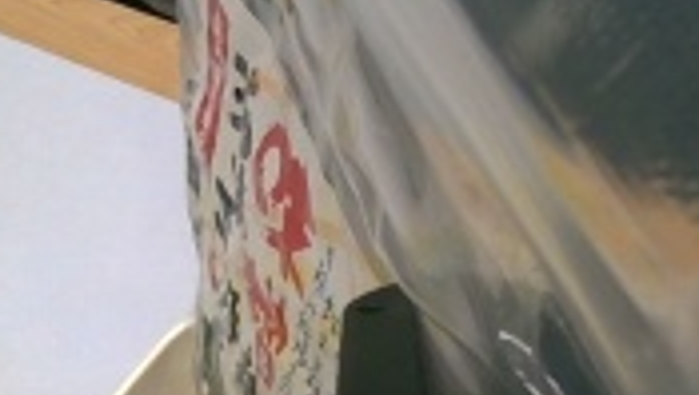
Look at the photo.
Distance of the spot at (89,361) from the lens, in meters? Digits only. 0.354
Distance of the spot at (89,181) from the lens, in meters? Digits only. 0.424
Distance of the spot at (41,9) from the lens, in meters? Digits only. 0.531
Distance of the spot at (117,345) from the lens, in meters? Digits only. 0.359
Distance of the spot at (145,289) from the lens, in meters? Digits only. 0.379
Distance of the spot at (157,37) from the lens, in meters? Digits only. 0.514
